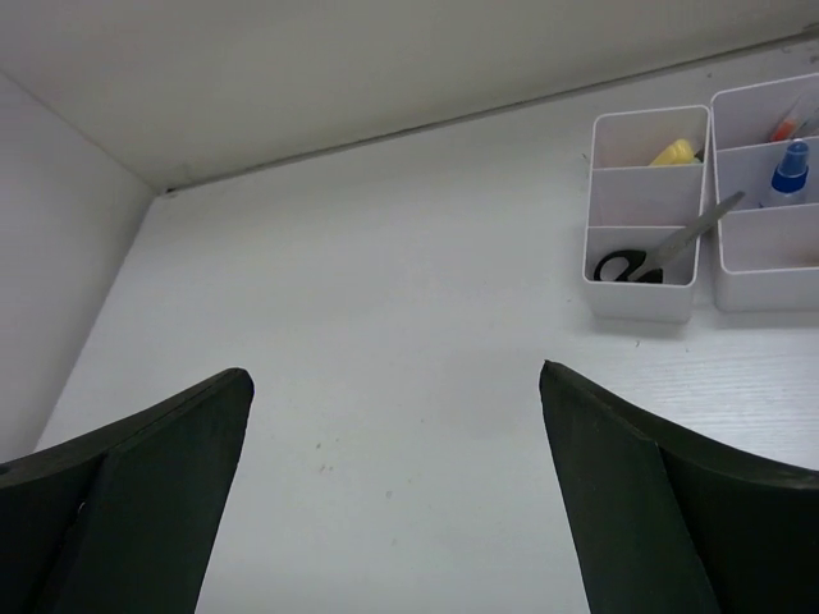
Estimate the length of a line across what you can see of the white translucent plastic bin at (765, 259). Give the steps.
True size ≈ 19.5 cm
Edge pixels: (765, 84), (767, 310)
Size in the image = √((767 − 765)² + (310 − 84)²) = 226 px
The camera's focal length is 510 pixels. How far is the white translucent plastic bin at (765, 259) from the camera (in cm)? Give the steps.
Distance = focal length × true size / size in the image = 510 × 19.5 / 226 = 44.0 cm
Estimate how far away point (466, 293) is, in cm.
60.2
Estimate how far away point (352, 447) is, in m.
0.564
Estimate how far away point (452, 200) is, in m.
0.687
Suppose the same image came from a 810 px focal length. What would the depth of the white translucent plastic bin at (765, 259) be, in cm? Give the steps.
Distance = focal length × true size / size in the image = 810 × 19.5 / 226 = 69.9 cm
